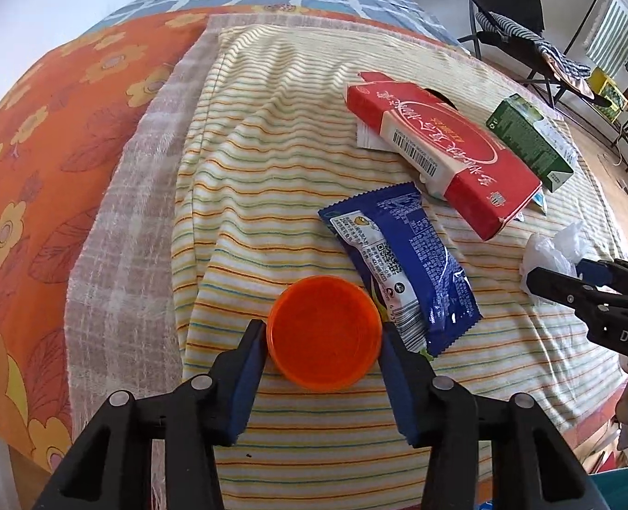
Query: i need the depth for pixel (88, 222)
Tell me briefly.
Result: 15.1 centimeters or so.
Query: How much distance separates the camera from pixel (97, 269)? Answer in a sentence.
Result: The camera is 13.1 centimeters from pixel (97, 269).
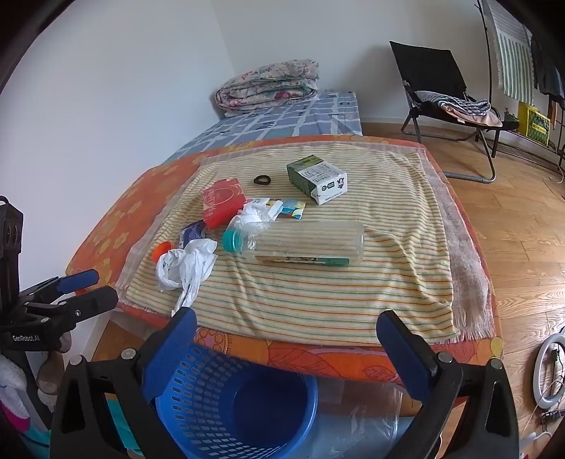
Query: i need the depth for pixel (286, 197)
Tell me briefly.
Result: 39.9 centimeters or so.
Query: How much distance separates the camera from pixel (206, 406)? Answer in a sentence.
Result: The camera is 33.3 centimeters from pixel (206, 406).
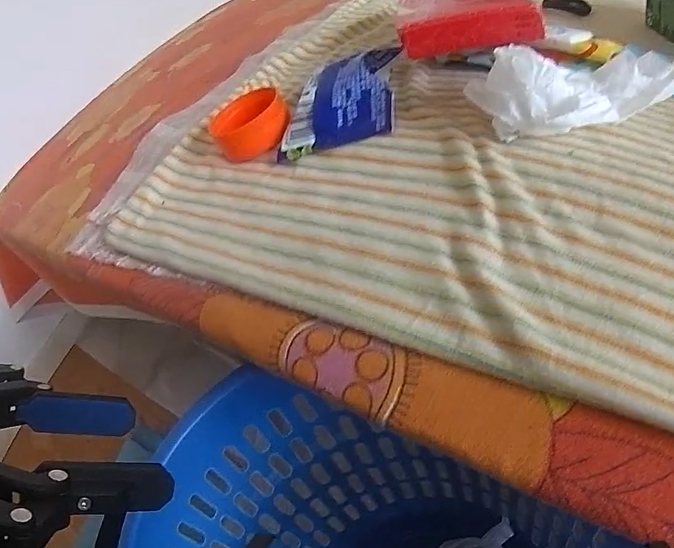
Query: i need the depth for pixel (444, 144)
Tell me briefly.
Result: 23.3 centimeters or so.
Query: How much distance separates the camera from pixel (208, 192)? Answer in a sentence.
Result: The camera is 29.2 centimeters from pixel (208, 192).
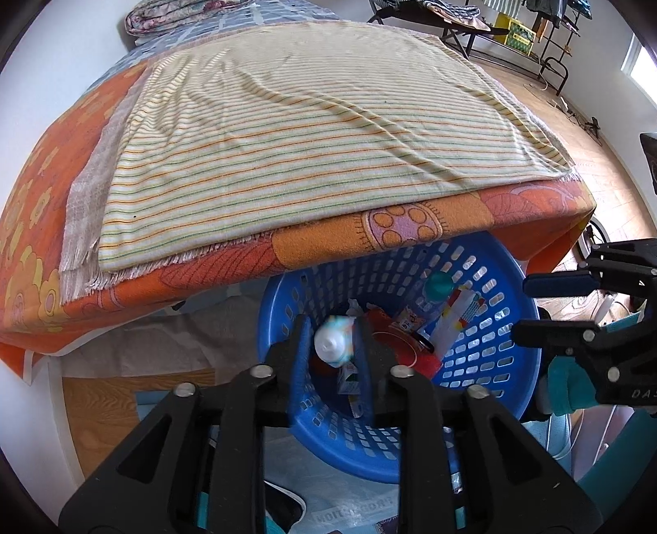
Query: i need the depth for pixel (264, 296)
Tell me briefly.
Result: 19.3 centimeters or so.
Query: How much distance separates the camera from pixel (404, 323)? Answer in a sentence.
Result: The camera is 34.1 centimeters from pixel (404, 323).
